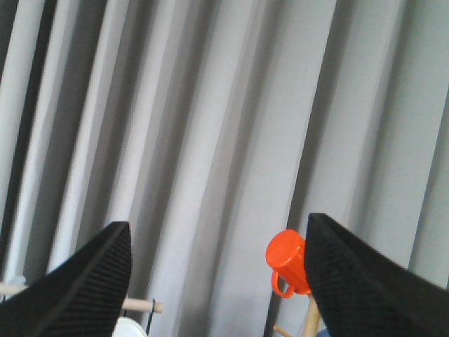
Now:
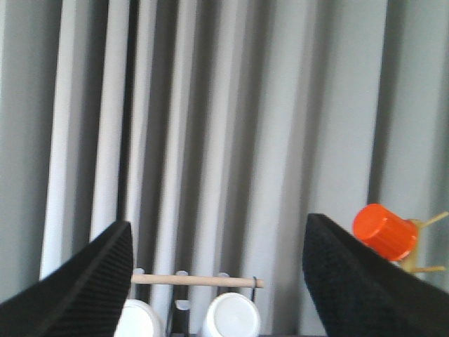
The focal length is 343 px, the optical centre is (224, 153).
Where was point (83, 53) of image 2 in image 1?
out of view
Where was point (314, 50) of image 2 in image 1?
[258, 58]
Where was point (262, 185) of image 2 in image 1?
[181, 191]
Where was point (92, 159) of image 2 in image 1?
out of view
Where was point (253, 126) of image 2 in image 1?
[183, 126]
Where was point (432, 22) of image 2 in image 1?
[375, 54]
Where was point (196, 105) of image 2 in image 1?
[122, 92]
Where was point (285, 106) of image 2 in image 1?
[218, 110]
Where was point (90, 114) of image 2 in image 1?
out of view
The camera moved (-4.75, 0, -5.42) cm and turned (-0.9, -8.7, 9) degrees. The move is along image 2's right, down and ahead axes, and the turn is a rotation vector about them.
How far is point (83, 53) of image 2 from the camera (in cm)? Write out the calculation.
In image 1: out of view, so can't triangulate
Estimated depth ~ 64.0 cm
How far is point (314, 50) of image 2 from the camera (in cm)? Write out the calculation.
In image 1: (258, 58)
Lens distortion: small
With the camera's turn undone = (258, 58) rotated by (0.9, 8.7, -9) degrees = (296, 41)
Shift in x = 296 - 314 = -18 px
Pixels from centre = 296 - 224 = 72 px
Depth = (focal length * move right - pixels from centre * move ahead) / shift = (343 * (-4.75) - 72 * (-5.42)) / (-18) = (-1629.25 - (-390.24)) / (-18) = -1239.01 / (-18) = 68.8 cm
